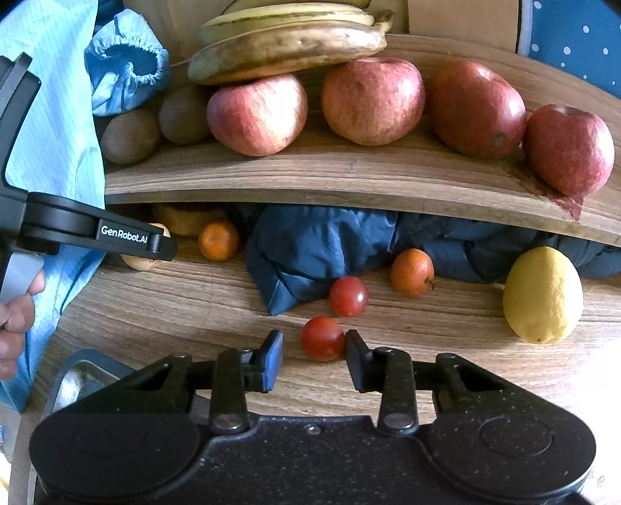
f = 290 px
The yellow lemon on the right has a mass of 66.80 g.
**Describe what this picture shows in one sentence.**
A black gripper reaches toward small red fruits on a wooden surface, with more fruit on a wooden shelf above and a hand holding another black tool at the left.

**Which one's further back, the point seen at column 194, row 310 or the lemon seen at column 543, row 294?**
the point seen at column 194, row 310

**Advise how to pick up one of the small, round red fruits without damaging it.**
Close the jaws gently around its sides and use only light force so the skin doesn't split.

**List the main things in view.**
Fruit, wooden shelf, blue fabrics, black grippers, metal tray, hand

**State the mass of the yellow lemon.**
The yellow lemon has a mass of 66.80 g.

